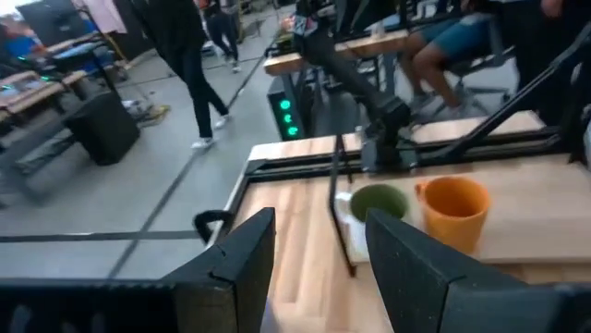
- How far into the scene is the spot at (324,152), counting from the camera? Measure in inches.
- roughly 32.5 in
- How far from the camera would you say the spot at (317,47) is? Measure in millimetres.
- roughly 673 mm
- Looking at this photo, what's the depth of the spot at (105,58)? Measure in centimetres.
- roughly 383.0 cm
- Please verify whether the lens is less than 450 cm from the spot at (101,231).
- yep
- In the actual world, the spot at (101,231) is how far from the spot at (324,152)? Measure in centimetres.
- roughly 222.1 cm
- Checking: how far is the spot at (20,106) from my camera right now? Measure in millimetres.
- roughly 2635 mm
